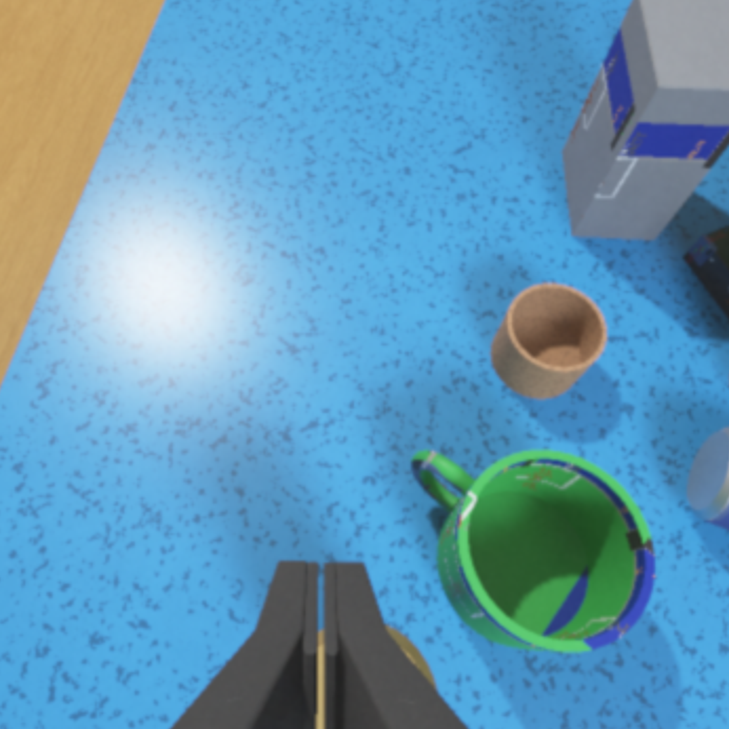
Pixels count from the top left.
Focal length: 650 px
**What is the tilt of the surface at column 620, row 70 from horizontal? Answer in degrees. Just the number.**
90

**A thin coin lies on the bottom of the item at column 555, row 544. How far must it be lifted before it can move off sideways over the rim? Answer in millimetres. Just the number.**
69

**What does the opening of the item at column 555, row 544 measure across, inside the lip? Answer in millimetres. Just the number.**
78

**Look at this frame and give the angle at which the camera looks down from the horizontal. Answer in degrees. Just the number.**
67

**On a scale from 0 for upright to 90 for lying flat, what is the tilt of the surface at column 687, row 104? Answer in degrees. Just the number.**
0

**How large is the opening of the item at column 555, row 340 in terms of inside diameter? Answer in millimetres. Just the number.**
51

